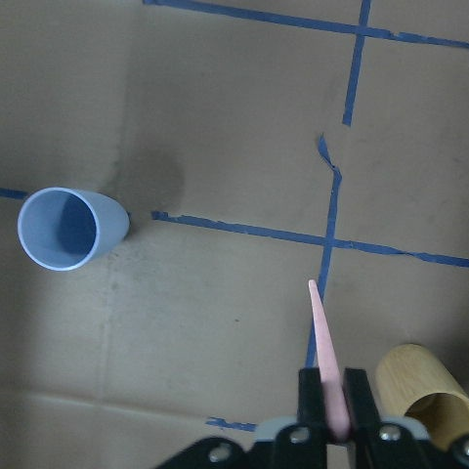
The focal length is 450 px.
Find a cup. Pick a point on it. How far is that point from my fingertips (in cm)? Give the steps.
Where the fingertips would meet: at (332, 401), depth ~ 16.0 cm
Cup: at (68, 227), depth ~ 49.6 cm
Forward = object depth - fingertip depth = 49.6 - 16.0 = 33.6 cm
Right of the fingertips ~ -26.7 cm
Down from the fingertips ~ -6.5 cm
Straight-line distance = sqrt(forward**2 + right**2 + down**2) = sqrt(33.6**2 + (-26.7)**2 + (-6.5)**2) = 43.4 cm
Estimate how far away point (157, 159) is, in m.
0.52
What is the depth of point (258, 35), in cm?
50.5
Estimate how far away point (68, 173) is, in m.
0.53
